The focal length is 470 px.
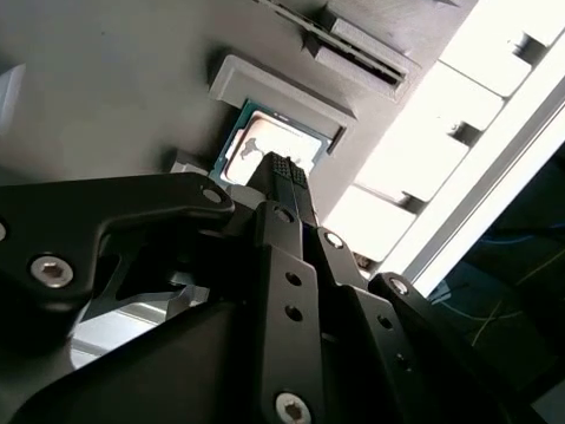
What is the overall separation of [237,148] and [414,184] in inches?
3.54

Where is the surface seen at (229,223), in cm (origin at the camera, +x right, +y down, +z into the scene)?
(-1.4, 0.3, 11.8)

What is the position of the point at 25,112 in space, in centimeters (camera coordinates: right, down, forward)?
(-10.4, -4.0, 18.2)

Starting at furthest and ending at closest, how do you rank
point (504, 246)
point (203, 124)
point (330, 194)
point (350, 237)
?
point (504, 246), point (350, 237), point (330, 194), point (203, 124)

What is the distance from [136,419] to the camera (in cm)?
6.0

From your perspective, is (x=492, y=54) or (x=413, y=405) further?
(x=492, y=54)

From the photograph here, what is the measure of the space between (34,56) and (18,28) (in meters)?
0.01

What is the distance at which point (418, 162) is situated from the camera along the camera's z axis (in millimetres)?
219

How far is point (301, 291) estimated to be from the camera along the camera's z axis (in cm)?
9.5

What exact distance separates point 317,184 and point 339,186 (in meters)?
0.01

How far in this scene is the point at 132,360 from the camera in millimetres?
69

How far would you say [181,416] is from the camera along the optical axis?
64 mm

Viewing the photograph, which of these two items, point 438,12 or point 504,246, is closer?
point 438,12

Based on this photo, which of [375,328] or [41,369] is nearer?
[41,369]

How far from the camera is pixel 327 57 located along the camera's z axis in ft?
0.53

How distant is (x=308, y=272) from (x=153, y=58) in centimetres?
11.7

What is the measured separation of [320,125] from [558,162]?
3.700ft

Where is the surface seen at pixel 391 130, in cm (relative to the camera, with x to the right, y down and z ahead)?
(4.7, -3.6, 20.9)

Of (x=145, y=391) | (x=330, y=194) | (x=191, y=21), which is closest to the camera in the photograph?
(x=145, y=391)

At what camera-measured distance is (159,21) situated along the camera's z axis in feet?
0.56

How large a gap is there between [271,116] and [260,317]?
0.373 feet

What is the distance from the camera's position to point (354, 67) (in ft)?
0.54

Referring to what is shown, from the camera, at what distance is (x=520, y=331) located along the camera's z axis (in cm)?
144.7
